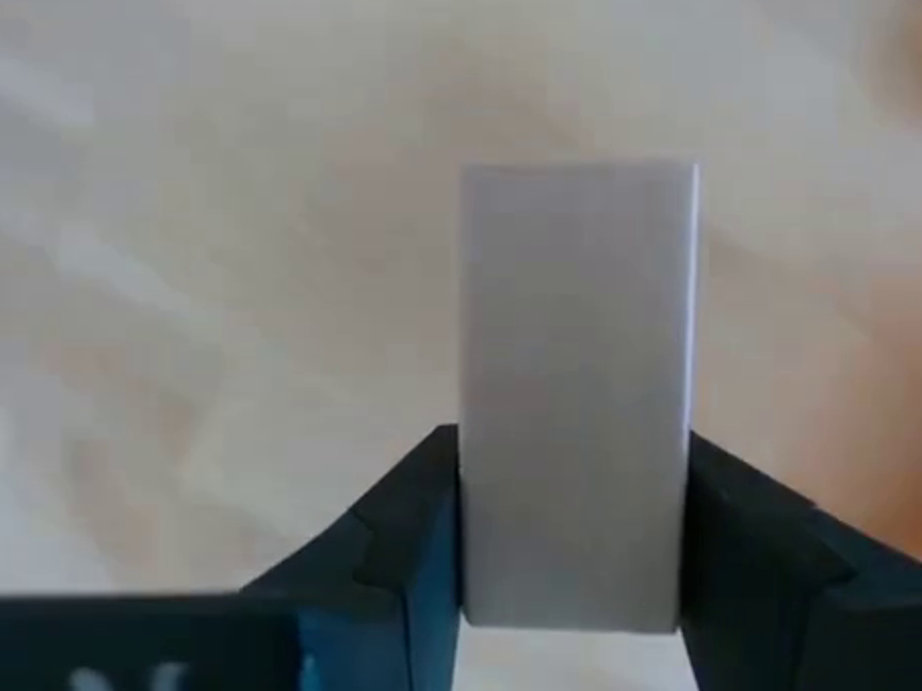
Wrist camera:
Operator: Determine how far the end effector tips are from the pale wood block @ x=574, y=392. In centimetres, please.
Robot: 3.0 cm
